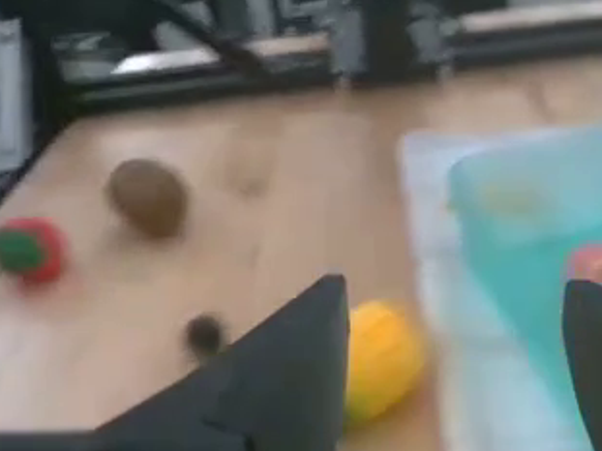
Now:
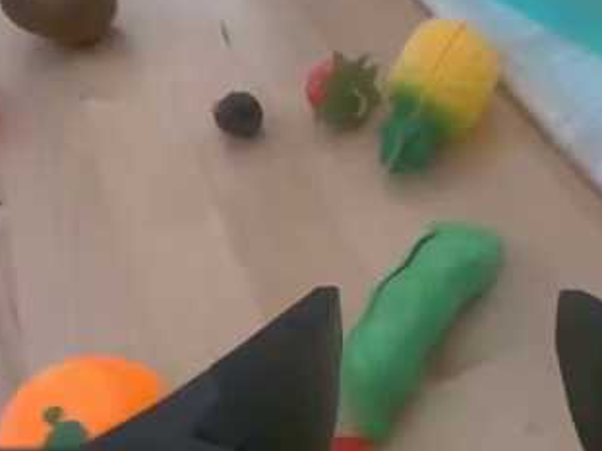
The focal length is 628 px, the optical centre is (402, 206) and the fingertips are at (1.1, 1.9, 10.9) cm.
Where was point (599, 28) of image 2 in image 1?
[545, 351]
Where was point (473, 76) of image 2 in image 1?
[381, 371]
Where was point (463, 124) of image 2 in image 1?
[365, 416]
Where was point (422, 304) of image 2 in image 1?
out of view
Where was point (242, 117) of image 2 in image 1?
[201, 341]
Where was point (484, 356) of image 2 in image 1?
out of view
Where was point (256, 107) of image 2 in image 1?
[215, 337]
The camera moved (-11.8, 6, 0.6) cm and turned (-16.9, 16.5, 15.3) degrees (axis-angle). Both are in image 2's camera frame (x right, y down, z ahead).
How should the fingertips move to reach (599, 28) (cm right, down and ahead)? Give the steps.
Match in image 1: (545, 351)
Lens distortion: small
With the camera's turn undone = (545, 351) rotated by (16.9, -16.5, -15.3) degrees = (369, 146)
Disparity in x = 369 - 599 = -230 px
Pixels from centre = 369 - 402 = -33 px
Depth = (focal length · move right - pixels from centre · move ahead) / disparity = (628 · (-11.8) - (-33) · 0.6) / (-230) = (-7410.4 - (-19.8)) / (-230) = -7390.6 / (-230) = 32.1 cm
Right of the camera = (x - centre x) · depth / focal length = (599 - 402) · 32.1 / 628 = 10.1 cm
Down from the camera = (y - centre y) · depth / focal length = (28 - 206) · 32.1 / 628 = -9.1 cm
From the fingertips = (right, down, depth) - fingertips = (10.1, -9.1, 32.1) - (1.1, 1.9, 10.9) = (9.0, -11.0, 21.2) cm
Would closing now pinch that exact spot? no
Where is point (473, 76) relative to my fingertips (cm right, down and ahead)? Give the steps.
Match in image 1: (381, 371)
Lens distortion: small
With the camera's turn undone = (381, 371) rotated by (16.9, -16.5, -15.3) degrees = (219, 210)
Disparity in x = 219 - 473 = -254 px
Pixels from centre = 219 - 402 = -183 px
Depth = (focal length · move right - pixels from centre · move ahead) / disparity = (628 · (-11.8) - (-183) · 0.6) / (-254) = (-7410.4 - (-109.8)) / (-254) = -7300.6 / (-254) = 28.7 cm
Right of the camera = (x - centre x) · depth / focal length = (473 - 402) · 28.7 / 628 = 3.2 cm
Down from the camera = (y - centre y) · depth / focal length = (76 - 206) · 28.7 / 628 = -5.9 cm
From the fingertips = (right, down, depth) - fingertips = (3.2, -5.9, 28.7) - (1.1, 1.9, 10.9) = (2.1, -7.8, 17.8) cm
Would closing now pinch that exact spot? no
